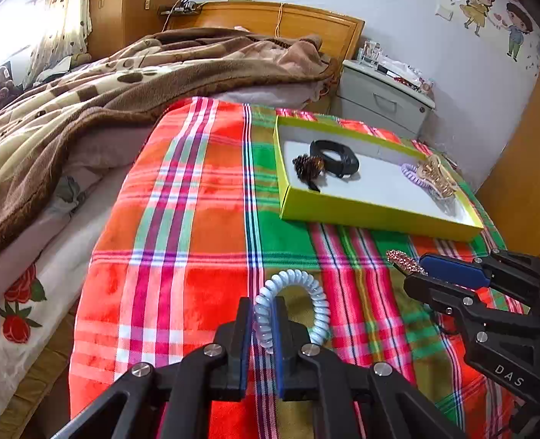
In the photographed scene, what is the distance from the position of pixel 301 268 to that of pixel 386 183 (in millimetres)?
185

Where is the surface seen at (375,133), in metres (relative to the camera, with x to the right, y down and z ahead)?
(0.193, -0.160, 0.381)

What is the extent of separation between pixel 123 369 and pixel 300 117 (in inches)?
15.44

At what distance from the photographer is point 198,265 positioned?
152 millimetres

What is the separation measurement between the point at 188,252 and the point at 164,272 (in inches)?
0.89

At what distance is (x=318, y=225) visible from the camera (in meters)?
0.20

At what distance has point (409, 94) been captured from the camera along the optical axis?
0.70 metres

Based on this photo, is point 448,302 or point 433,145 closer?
point 448,302

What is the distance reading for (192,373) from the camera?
5.9 centimetres

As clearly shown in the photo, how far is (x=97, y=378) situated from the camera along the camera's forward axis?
0.09 meters

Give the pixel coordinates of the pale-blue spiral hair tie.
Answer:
[294, 301]

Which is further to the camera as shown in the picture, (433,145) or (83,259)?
(433,145)

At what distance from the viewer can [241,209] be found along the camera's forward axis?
0.642ft

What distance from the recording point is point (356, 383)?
5.9 cm

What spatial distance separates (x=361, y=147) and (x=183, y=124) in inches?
9.72

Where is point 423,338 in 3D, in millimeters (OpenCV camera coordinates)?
(125, 91, 141)

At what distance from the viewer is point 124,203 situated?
17.8 centimetres

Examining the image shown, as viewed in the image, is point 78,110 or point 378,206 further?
point 78,110
